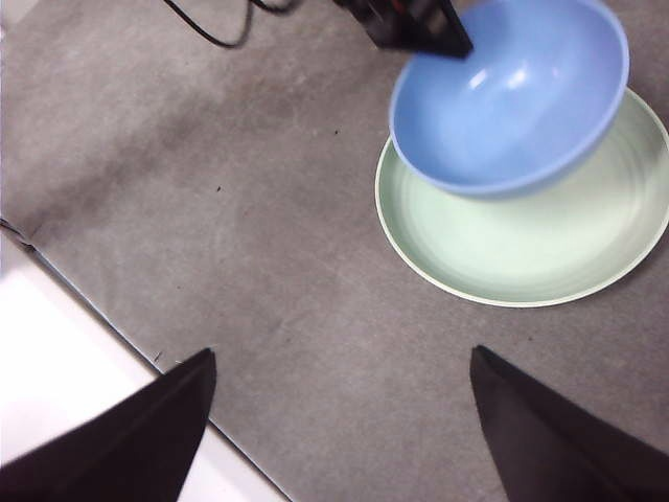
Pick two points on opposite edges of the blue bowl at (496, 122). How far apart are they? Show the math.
True span ~ 13.6 cm
Edges: (392, 98), (621, 98)
Apparent span = 621 - 392 = 229 px
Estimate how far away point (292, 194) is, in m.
0.41
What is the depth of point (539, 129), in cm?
31.1
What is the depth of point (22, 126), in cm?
56.9
